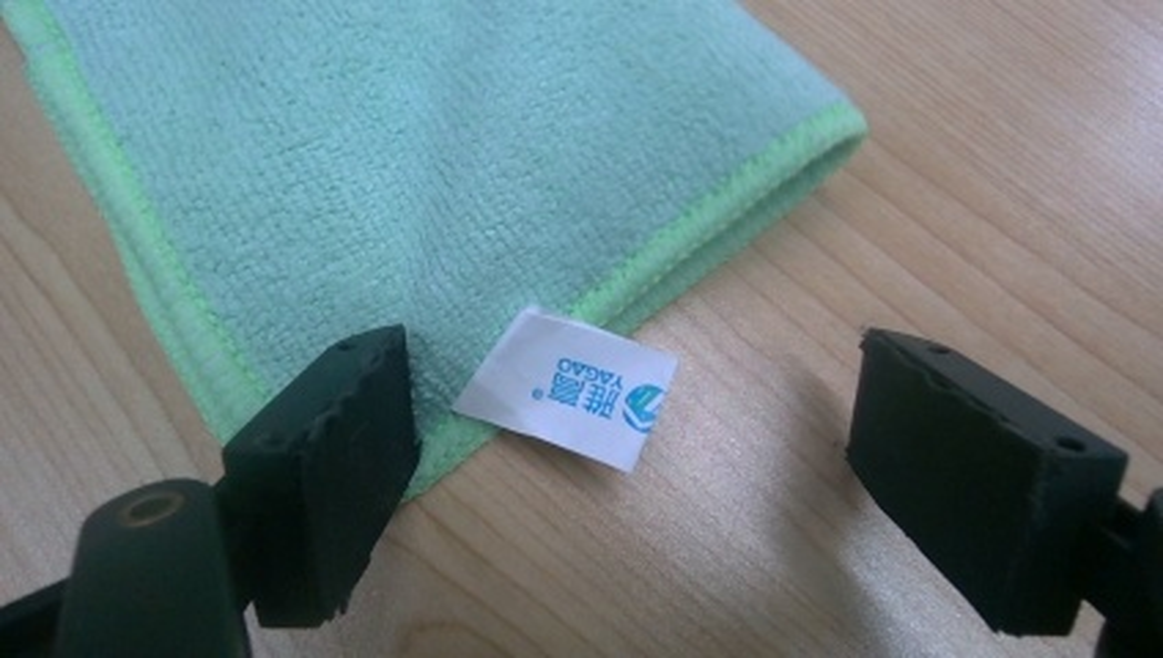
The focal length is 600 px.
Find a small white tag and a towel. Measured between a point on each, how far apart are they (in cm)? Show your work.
Small white tag: pixel (566, 385), depth ≈ 8.9 cm
Towel: pixel (366, 163), depth ≈ 10.2 cm
Difference across the image ≈ 5.1 cm
Depth difference = 10.2 - 8.9 = 1.3 cm
Distance = √(difference across the image² + depth difference²) = √(5.1² + 1.3²) = 5.3 cm
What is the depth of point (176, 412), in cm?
10.7
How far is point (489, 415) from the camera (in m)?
0.09
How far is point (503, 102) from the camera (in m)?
0.10
